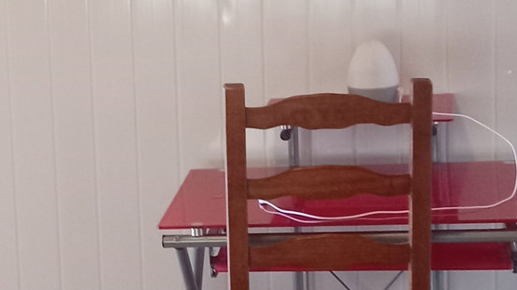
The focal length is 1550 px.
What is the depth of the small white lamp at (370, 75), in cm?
322.8
